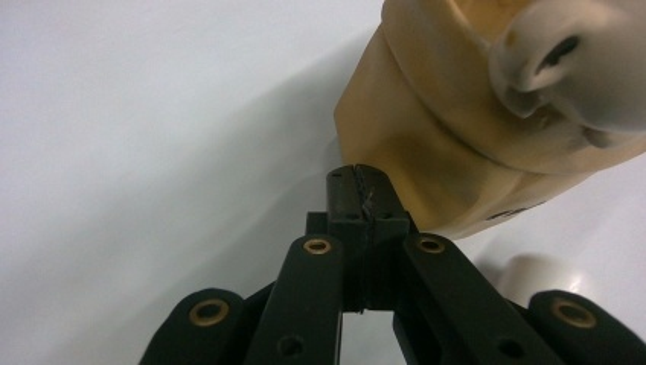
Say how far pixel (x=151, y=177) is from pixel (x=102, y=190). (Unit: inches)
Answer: 0.7
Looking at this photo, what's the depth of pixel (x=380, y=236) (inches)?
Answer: 3.0
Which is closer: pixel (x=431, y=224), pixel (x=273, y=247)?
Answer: pixel (x=431, y=224)
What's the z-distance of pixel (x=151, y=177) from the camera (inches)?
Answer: 4.8
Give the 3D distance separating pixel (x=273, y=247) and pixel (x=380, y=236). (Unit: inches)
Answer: 2.0
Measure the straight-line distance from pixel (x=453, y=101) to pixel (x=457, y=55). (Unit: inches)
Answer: 0.4
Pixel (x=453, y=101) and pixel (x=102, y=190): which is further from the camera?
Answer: pixel (x=102, y=190)
